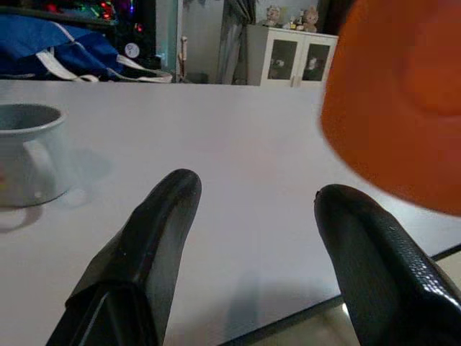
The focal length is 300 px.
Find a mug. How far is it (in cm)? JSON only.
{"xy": [34, 158], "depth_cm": 24.9}
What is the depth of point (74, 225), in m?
0.259
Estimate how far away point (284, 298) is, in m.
0.220
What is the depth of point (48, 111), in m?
0.289
